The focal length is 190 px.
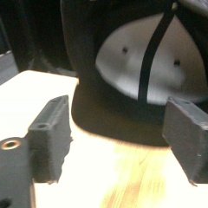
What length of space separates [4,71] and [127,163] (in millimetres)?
2154

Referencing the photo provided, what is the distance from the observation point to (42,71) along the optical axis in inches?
62.64

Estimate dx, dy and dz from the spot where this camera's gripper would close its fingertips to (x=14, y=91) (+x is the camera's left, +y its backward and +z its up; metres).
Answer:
(0.275, -0.441, 0.045)

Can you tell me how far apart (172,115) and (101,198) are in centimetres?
23.6

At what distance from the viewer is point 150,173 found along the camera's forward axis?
0.319 meters

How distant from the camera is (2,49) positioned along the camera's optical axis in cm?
237.7

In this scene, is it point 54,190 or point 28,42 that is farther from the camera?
point 28,42

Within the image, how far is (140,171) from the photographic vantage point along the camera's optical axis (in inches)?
12.73

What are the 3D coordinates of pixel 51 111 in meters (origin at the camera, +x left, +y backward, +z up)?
(0.024, -0.086, -0.003)

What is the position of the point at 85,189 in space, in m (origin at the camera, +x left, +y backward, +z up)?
(0.030, -0.301, -0.137)

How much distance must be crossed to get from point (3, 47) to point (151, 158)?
2600 millimetres

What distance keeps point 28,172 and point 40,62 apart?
1.611 metres

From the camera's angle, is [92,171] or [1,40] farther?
[1,40]

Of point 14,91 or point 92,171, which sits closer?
point 92,171

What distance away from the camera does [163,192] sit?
290 millimetres

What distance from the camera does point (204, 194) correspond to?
0.285 m

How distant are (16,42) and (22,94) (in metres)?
1.058

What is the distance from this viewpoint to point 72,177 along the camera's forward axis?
0.319 m

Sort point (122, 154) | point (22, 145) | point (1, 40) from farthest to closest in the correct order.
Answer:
point (1, 40) → point (122, 154) → point (22, 145)

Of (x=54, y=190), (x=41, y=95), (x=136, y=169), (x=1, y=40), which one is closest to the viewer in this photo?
(x=54, y=190)

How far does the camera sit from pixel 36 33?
138.6cm

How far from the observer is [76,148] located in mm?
369

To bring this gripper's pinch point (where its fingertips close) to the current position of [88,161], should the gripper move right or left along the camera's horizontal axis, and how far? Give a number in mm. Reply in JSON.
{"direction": "left", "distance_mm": 37}

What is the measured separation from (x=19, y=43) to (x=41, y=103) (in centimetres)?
112.7

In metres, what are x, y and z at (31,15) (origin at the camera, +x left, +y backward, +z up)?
(0.504, -1.294, 0.619)

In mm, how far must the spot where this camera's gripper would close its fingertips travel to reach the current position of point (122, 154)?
256

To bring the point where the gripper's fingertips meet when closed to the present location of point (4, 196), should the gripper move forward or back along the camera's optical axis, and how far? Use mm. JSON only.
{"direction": "back", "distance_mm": 66}
